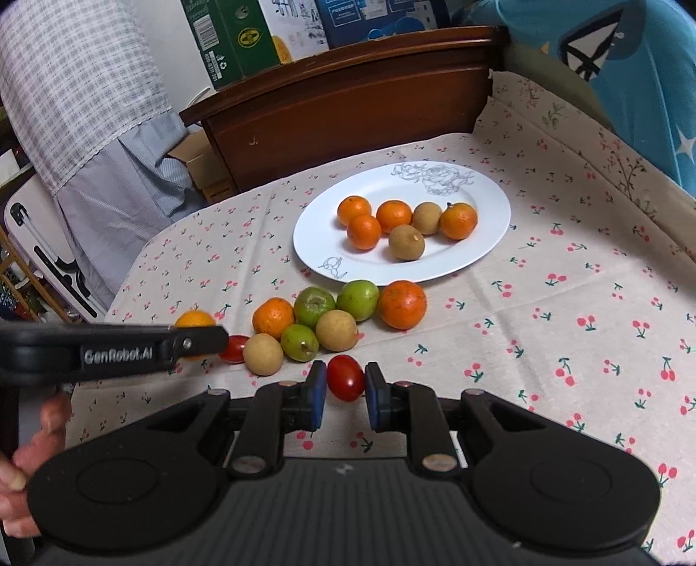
Input: the depth at pixel (345,335)?
A. 19.8cm B. 4.3cm C. 11.9cm D. 7.2cm
Output: A
Input: From pixel (241,91), how far is pixel (434,133)?
A. 28.3cm B. 13.1cm
Output: A
Input: what is distance of pixel (434,133) to the camera
A. 42.1cm B. 19.5cm C. 9.1cm
Output: A
Input: distance camera pixel (430,300)
A. 8.5cm B. 13.7cm C. 22.1cm D. 35.8cm
Output: C
Input: Distance of pixel (563,469) from the lens?
A. 9.6cm B. 4.7cm
Output: B
